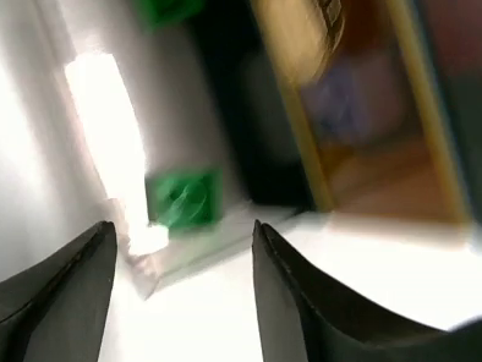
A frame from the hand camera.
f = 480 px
Please say distance from gripper finger tip until the open drawer at (176, 107). (in meters) No need to be exact. Answer: roughly 0.14m
